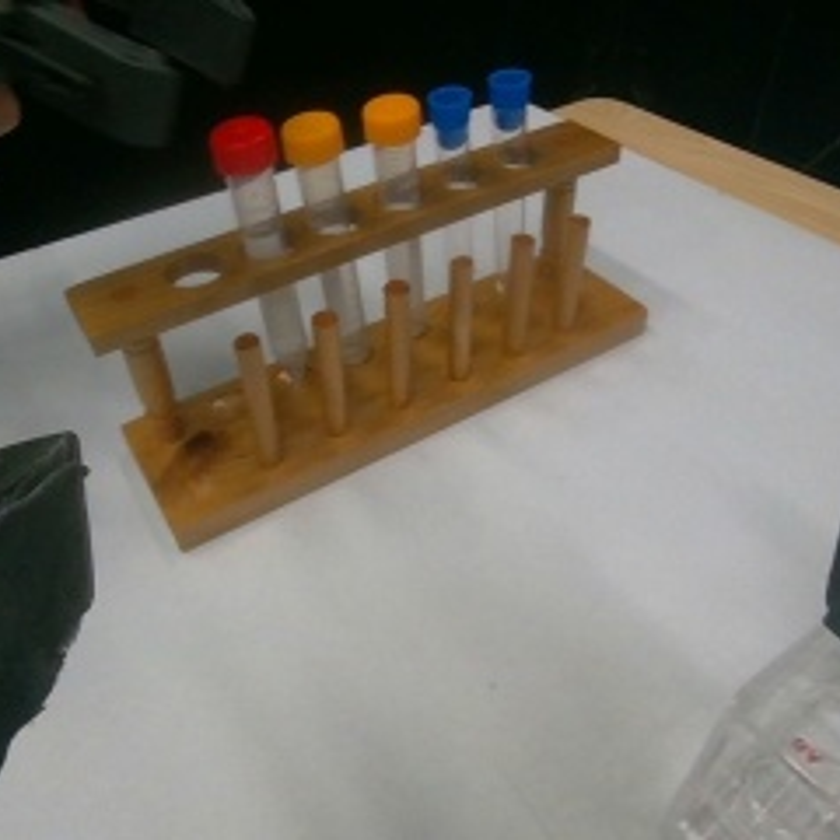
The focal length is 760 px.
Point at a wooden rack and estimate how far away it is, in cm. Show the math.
Location: (243, 446)
Edge pixels: (145, 411), (591, 226)
Size in pixels = sqrt((591 - 145)^2 + (411 - 226)^2) = 483 px
Actual size: about 19.7 cm
Depth = focal length * actual size / size in pixels = 760 * 19.7 / 483 = 31.0 cm
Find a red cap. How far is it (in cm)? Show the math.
Location: (243, 148)
Edge pixels: (211, 147), (274, 147)
Size in pixels = 274 - 211 = 63 px
Actual size: about 2.0 cm
Depth = focal length * actual size / size in pixels = 760 * 2.0 / 63 = 24.1 cm
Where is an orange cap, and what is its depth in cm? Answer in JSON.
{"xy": [393, 113], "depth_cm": 27.4}
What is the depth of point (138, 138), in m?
0.215
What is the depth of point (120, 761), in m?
0.233
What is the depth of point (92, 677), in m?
0.254
